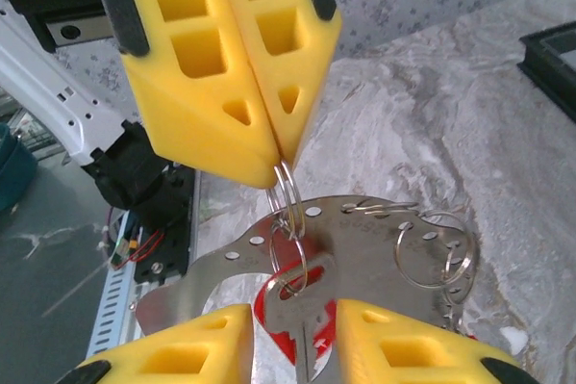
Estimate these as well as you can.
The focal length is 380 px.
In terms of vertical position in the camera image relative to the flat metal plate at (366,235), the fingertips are further down.
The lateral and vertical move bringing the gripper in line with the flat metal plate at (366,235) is 2.2 centimetres to the right and 0.6 centimetres up.
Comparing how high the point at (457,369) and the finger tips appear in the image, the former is lower.
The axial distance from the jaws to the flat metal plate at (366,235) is 2.8 centimetres.
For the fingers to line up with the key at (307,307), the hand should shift 0.4 centimetres to the right.
